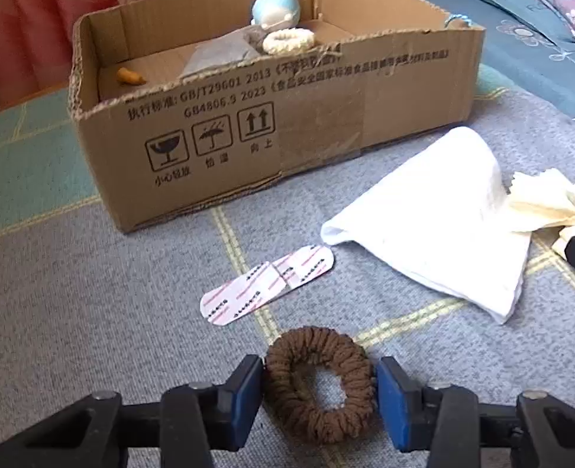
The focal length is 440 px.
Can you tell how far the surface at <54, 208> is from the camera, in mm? 261 mm
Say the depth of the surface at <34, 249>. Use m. 0.235 m
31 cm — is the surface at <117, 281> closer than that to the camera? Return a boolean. True
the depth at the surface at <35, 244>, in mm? 237 mm
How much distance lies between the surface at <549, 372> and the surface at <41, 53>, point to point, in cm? 79.1 cm
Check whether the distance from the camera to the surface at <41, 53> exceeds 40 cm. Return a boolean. True
